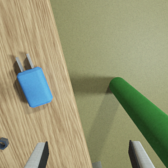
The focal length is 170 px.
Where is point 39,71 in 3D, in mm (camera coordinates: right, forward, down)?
(-51, 201, -15)

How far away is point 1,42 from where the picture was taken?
20.3cm

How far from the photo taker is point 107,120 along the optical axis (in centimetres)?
96.0

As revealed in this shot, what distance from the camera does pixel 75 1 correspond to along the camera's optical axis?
0.79 metres

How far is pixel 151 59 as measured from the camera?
2.902 ft

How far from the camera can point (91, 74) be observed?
34.86 inches

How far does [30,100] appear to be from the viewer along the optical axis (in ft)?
0.68

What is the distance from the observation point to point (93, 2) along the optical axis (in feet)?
2.61

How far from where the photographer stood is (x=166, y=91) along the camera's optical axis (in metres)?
0.94

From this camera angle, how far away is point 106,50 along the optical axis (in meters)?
0.86
